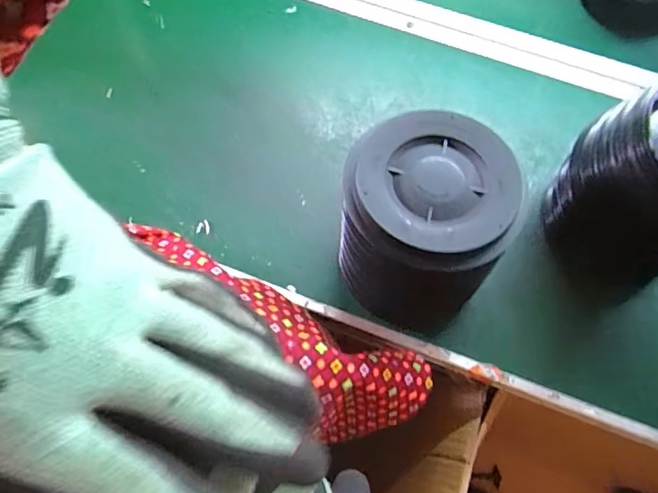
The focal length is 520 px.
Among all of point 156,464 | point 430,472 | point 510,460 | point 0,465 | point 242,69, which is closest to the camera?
point 0,465

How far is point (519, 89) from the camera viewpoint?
0.546m

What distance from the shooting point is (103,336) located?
0.136m

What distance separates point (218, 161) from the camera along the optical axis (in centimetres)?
50.4

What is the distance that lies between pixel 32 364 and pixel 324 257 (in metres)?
0.360

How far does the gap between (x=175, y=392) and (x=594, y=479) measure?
80.1cm

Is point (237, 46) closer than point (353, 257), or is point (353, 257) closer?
point (353, 257)

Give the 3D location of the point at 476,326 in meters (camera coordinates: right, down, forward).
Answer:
(0.131, 0.071, 0.459)

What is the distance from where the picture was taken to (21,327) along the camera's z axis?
0.120m

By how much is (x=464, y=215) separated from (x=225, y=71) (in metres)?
0.325

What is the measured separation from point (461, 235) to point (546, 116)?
28.3 centimetres

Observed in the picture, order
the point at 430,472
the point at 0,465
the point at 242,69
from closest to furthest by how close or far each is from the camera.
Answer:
the point at 0,465, the point at 430,472, the point at 242,69

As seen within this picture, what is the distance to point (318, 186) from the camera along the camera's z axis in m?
0.492

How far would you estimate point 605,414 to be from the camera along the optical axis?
427 millimetres

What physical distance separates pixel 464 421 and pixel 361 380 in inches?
6.49

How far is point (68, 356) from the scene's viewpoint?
0.417ft

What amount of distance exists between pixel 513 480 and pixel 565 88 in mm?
592

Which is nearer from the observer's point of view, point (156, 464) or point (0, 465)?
point (0, 465)

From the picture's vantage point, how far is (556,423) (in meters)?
0.779

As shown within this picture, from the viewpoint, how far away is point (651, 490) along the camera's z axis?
0.702 metres

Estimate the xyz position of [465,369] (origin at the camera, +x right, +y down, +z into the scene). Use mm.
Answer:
(115, 104, 437)

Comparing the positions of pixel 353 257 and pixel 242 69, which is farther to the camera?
pixel 242 69

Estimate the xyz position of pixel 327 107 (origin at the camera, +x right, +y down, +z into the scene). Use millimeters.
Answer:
(-1, -143, 535)
